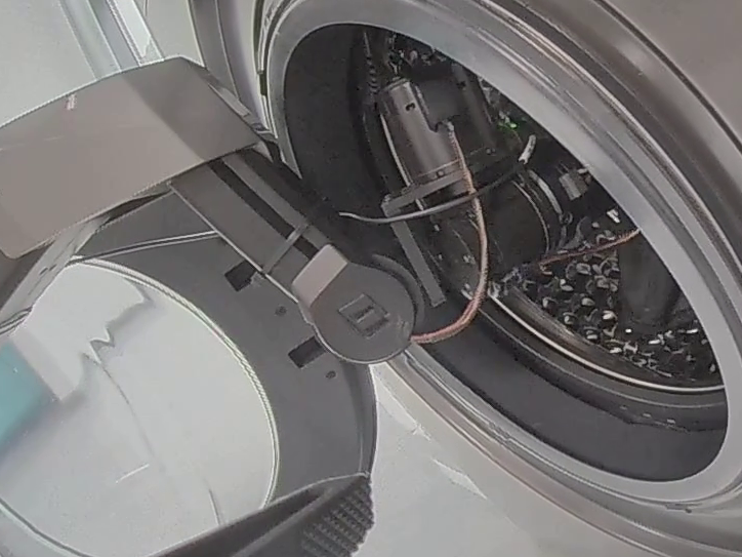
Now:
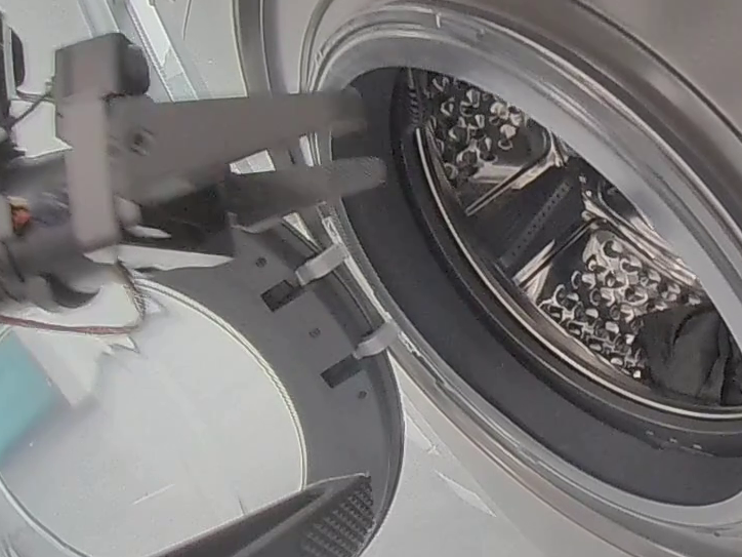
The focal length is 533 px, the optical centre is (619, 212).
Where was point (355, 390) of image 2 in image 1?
[323, 370]
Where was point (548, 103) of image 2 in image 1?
[494, 57]
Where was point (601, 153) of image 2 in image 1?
[547, 109]
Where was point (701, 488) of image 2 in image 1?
[674, 464]
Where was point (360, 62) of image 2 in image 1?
[309, 19]
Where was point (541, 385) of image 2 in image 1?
[512, 361]
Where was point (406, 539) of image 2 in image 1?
[390, 522]
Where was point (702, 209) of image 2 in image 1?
[643, 157]
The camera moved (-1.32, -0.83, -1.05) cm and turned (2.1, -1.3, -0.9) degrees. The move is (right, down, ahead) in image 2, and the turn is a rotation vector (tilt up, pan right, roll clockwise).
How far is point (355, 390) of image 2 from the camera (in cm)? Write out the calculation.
Match in image 1: (323, 370)
Lens distortion: too large to triangulate
Depth: about 38.0 cm
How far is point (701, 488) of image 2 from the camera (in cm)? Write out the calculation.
Match in image 1: (674, 464)
Lens distortion: too large to triangulate
Depth: about 28.4 cm
